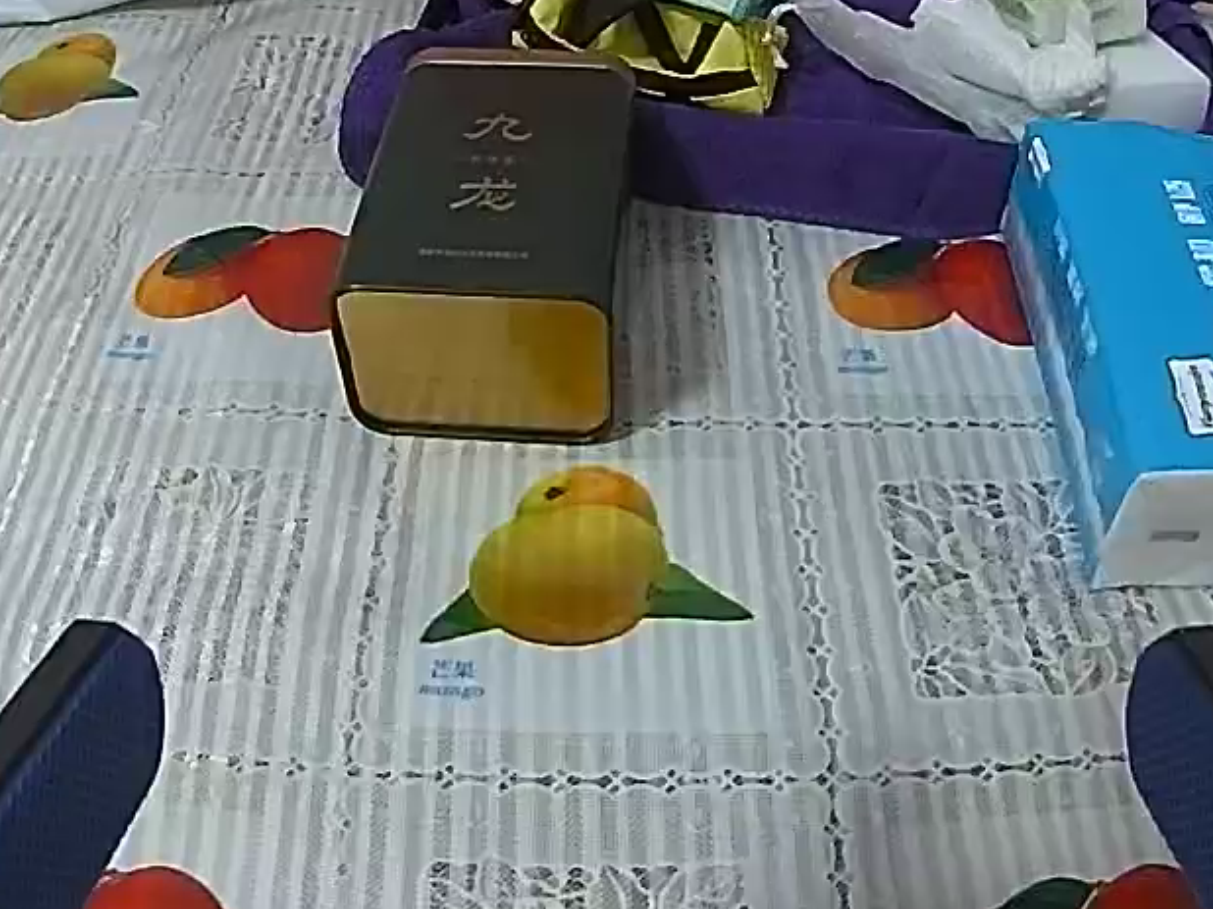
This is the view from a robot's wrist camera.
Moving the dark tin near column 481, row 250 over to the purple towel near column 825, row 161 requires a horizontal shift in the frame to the right.
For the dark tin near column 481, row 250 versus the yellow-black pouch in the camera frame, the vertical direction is down.
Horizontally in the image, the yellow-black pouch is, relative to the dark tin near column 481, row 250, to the right.
